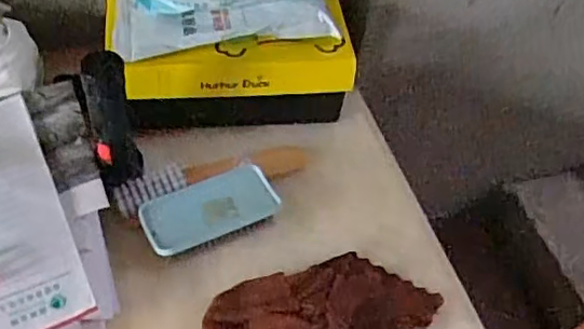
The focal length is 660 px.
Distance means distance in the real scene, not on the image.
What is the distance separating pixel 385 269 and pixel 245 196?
0.148m

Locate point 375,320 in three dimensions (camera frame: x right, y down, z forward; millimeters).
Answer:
(71, 135, 587)

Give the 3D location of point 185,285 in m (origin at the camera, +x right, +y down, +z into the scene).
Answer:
(-0.097, 0.109, 0.592)

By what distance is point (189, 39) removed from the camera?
65.1 cm

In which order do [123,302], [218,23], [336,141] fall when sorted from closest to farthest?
[123,302] < [218,23] < [336,141]

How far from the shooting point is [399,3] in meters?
0.742

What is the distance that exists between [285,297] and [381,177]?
0.618ft

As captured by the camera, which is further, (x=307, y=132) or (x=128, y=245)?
(x=307, y=132)

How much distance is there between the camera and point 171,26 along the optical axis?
66.1 centimetres

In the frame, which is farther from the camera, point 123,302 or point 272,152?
point 272,152

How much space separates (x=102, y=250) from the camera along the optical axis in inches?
22.89

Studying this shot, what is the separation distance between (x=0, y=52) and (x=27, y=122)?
9.5 centimetres

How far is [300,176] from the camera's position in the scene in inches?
26.80

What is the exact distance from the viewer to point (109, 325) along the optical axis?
1.852ft

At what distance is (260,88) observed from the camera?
26.53 inches

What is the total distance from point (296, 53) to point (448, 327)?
0.296 m

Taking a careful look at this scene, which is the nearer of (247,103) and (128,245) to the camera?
(128,245)

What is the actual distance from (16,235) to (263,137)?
0.279 m

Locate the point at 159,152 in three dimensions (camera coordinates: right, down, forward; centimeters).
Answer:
(-14.1, -1.3, 68.9)

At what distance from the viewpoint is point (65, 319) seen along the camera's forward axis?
1.729 feet

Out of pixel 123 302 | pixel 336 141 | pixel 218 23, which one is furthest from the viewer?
pixel 336 141

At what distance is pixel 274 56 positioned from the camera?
66.5 cm

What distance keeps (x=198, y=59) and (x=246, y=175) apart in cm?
12.6
